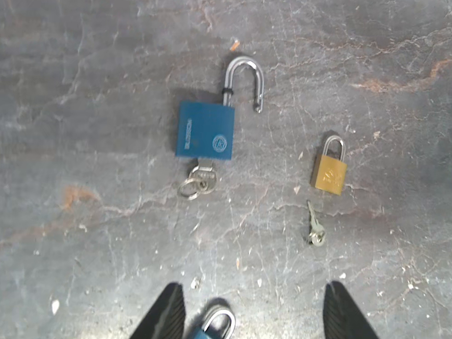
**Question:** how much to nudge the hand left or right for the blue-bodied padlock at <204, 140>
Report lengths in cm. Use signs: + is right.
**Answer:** -2.8

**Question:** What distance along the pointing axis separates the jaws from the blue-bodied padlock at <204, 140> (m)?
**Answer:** 0.114

